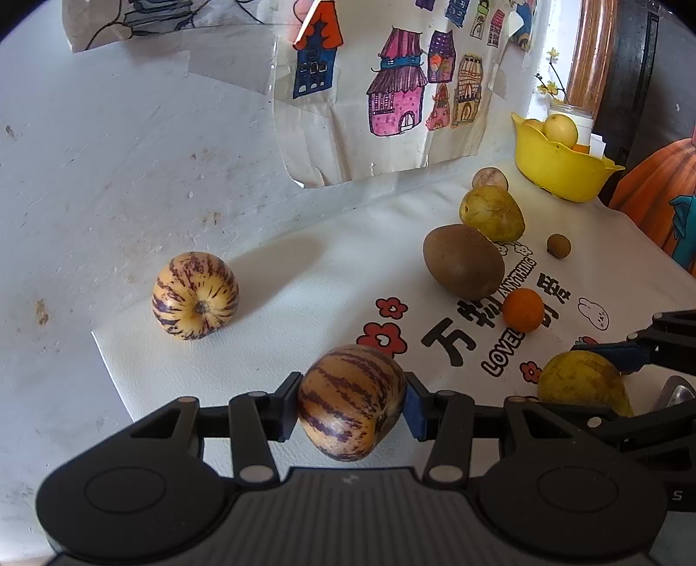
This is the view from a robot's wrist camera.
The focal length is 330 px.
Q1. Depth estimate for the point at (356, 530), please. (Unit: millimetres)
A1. Roughly 43 mm from the viewpoint.

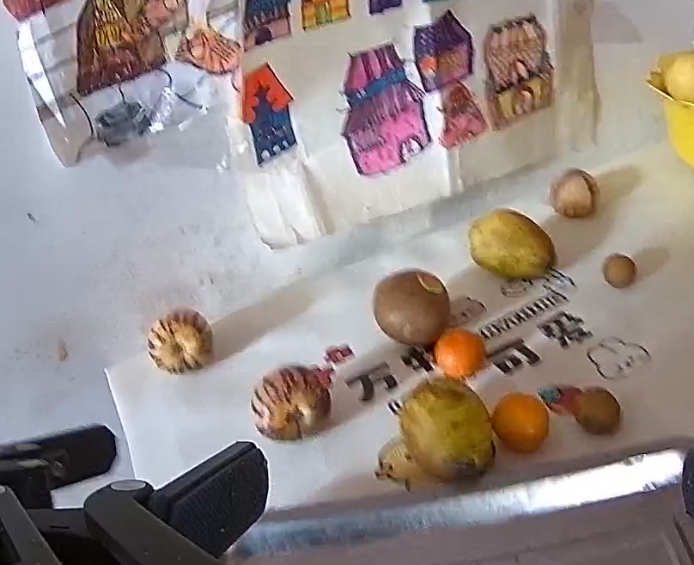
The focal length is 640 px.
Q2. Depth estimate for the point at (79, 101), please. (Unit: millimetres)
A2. Roughly 452 mm from the viewpoint.

